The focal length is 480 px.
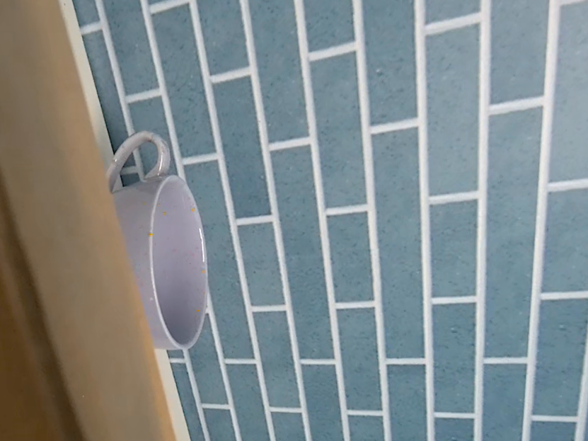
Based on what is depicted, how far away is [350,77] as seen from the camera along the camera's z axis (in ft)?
1.378

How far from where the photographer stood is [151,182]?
31.7 centimetres

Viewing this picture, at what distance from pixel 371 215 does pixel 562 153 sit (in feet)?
0.454

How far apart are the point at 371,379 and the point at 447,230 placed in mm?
166

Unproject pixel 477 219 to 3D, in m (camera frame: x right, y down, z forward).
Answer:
(0.143, 0.001, 0.459)

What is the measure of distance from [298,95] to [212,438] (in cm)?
39.7

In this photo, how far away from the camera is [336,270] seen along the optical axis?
19.03 inches

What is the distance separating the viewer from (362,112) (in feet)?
1.409

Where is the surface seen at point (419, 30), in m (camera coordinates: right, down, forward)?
(0.085, -0.131, 0.407)

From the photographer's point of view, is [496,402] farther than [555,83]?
Yes

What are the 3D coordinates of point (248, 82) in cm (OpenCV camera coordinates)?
(-4.3, -11.0, 42.3)

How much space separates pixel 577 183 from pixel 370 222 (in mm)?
148

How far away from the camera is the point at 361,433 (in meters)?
0.556

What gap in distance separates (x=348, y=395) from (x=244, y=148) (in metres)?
0.273

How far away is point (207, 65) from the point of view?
0.420 metres

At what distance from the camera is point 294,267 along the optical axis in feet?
1.593

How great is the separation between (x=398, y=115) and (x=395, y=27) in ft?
0.206

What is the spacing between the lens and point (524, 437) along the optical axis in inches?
21.30

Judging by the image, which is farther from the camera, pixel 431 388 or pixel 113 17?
pixel 431 388

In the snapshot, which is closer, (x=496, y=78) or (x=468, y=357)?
(x=496, y=78)

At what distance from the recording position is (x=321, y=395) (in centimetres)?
54.2
